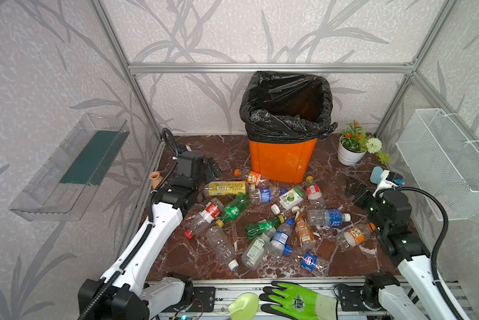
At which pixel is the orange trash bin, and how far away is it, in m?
(280, 162), 1.059 m
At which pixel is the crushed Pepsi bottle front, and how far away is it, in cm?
(313, 263), 77.3 cm
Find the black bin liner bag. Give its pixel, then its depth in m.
(275, 107), 1.027 m
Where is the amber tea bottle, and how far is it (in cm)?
(305, 236), 82.7 cm
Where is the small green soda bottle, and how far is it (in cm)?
(250, 231), 83.7 cm
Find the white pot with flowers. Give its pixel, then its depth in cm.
(354, 142), 100.5 cm
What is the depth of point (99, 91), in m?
0.82
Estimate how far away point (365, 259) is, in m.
0.83
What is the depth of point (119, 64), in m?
0.92
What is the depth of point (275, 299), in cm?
73.1
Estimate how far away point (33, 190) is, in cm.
58.2
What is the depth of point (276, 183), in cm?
104.0
